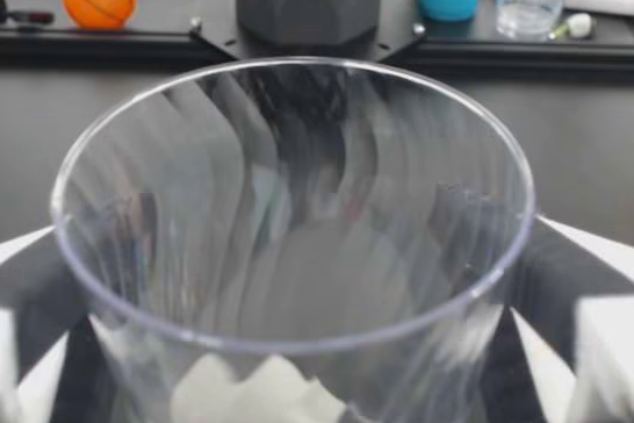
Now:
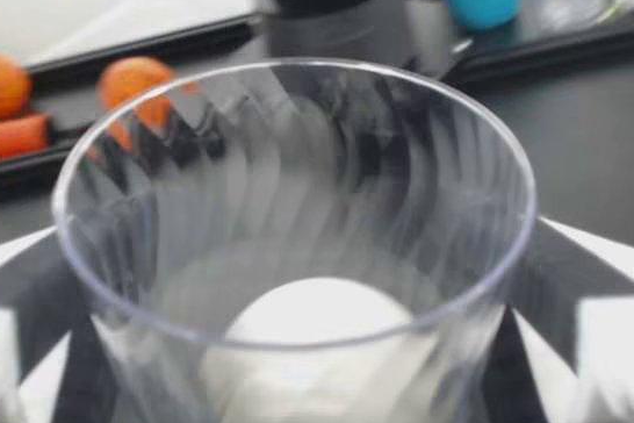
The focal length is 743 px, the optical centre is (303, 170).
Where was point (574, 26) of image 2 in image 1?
[523, 38]
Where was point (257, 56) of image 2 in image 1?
out of view
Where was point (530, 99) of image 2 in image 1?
[471, 91]
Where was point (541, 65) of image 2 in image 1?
[487, 65]
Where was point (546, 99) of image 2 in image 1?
[486, 95]
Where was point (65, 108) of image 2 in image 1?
out of view
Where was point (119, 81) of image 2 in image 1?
out of view
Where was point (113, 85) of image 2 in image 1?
out of view
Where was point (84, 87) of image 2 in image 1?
out of view
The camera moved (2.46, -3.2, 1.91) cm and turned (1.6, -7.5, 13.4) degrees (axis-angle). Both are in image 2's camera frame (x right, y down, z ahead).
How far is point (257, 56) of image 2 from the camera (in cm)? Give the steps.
In image 1: out of view, so can't triangulate
Estimated depth ≈ 65.9 cm
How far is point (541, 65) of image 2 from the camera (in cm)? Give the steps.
In image 1: (487, 65)
Lens distortion: small
With the camera's turn undone = (487, 65) rotated by (-1.6, 7.5, -13.4) degrees = (564, 29)
Shift in y = 29 - 65 = -36 px
Pixels from centre = 29 - 170 = -141 px
Depth = (focal length * move down - pixels from centre * move ahead) / shift = (743 * (-3.2) - (-141) * 1.91) / (-36) = (-2377.6 - (-269.31)) / (-36) = -2108.29 / (-36) = 58.6 cm
